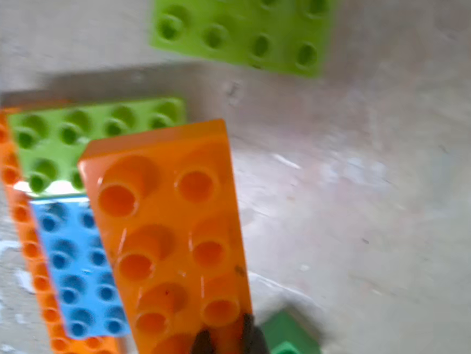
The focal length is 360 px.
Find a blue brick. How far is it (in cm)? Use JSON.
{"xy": [73, 269], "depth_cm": 15.2}
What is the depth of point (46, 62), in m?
0.145
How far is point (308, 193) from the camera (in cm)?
16.0
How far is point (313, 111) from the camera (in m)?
0.149
